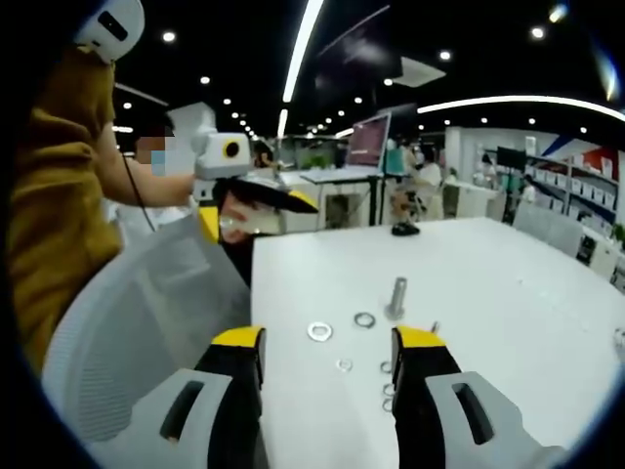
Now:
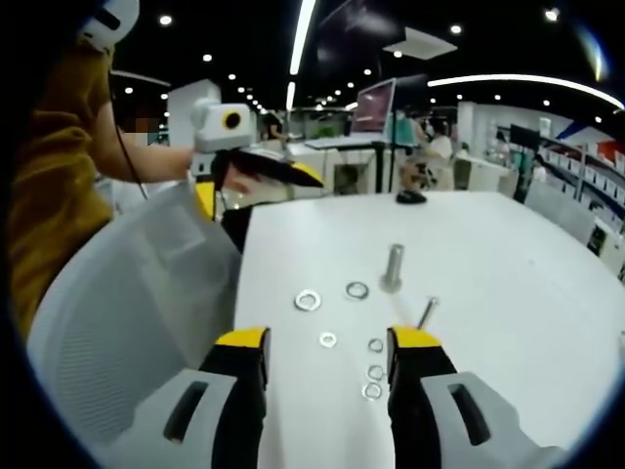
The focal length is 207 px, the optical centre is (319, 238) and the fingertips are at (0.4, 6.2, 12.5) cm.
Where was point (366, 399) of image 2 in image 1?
[384, 413]
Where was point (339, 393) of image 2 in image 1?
[358, 410]
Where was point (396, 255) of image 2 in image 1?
[400, 287]
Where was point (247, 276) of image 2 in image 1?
[258, 308]
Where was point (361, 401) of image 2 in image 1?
[380, 415]
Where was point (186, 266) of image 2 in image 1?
[191, 293]
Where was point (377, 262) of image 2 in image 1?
[381, 293]
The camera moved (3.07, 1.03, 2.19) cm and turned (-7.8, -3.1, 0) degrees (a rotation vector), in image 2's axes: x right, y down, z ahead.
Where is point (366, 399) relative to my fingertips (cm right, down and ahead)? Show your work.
Match in image 1: (384, 413)
Lens distortion: too large to triangulate
Depth by eye ≈ 14.2 cm
Right of the camera ≈ 4.2 cm
Down from the camera ≈ 14.6 cm
From the fingertips = (right, down, depth) - fingertips = (4.2, 14.6, 14.2) - (0.4, 6.2, 12.5) = (3.8, 8.4, 1.7) cm
Is that point where the fingertips would close? no
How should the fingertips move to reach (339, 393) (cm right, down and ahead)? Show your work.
Match in image 1: (358, 410)
Lens distortion: too large to triangulate
Depth by eye ≈ 15.0 cm
Right of the camera ≈ 1.8 cm
Down from the camera ≈ 14.2 cm
From the fingertips = (right, down, depth) - fingertips = (1.8, 14.2, 15.0) - (0.4, 6.2, 12.5) = (1.4, 8.0, 2.5) cm
Is that point where the fingertips would close? no
